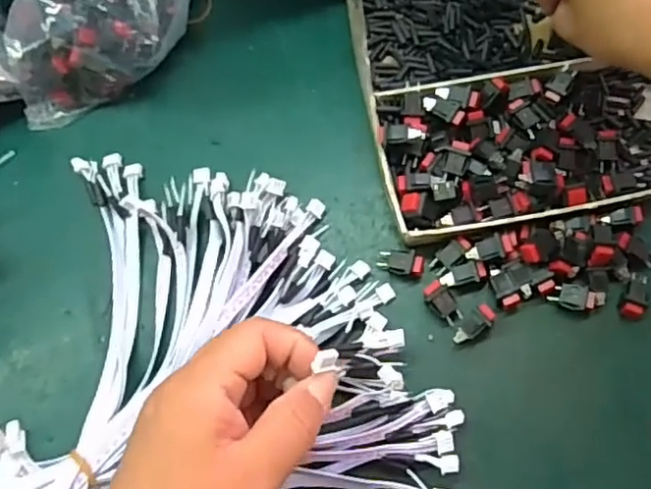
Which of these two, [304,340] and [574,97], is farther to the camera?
[574,97]

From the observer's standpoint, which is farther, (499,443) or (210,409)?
(499,443)

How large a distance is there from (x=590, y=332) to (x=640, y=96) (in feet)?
0.505

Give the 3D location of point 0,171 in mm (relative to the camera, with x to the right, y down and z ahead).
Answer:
(-184, -44, 395)

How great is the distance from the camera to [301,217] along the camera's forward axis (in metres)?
0.357

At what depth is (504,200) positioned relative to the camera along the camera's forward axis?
1.090 ft

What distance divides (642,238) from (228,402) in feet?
0.786

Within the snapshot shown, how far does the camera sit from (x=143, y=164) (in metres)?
0.386

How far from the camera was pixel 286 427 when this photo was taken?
24.9cm

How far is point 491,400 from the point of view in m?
0.323

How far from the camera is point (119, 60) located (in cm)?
37.8

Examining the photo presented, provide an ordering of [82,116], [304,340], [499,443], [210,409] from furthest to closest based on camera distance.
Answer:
[82,116] > [499,443] > [304,340] > [210,409]

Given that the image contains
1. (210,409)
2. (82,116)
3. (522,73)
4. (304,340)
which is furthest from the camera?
(82,116)

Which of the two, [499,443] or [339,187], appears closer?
[499,443]

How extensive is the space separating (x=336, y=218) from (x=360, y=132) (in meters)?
0.056

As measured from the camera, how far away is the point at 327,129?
379 mm

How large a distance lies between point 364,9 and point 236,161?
0.411ft

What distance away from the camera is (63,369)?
35.7cm

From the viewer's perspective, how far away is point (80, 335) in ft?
1.189

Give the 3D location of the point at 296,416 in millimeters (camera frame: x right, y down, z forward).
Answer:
(-10, 68, 252)

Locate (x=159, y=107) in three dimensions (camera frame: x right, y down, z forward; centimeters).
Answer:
(-10.0, -8.6, 40.4)

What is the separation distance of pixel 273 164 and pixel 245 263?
69 millimetres

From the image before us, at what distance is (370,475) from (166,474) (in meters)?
0.116
